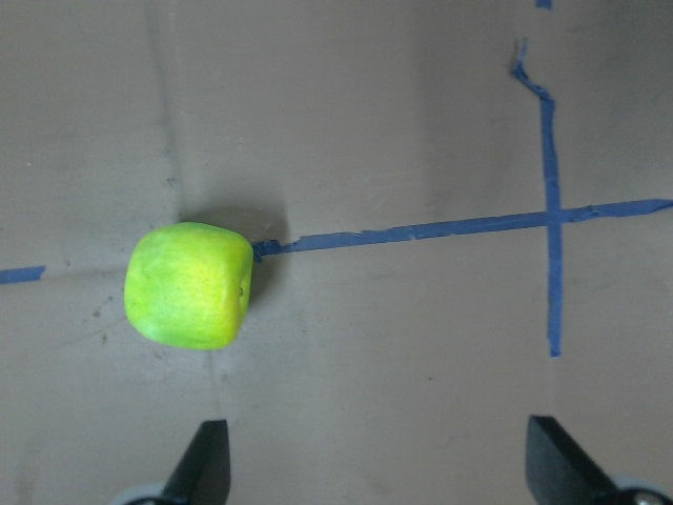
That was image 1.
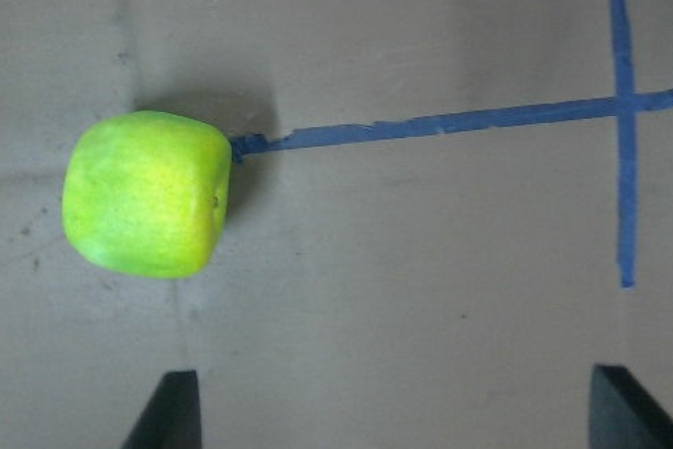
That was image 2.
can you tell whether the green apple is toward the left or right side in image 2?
Left
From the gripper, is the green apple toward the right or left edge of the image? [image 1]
Left
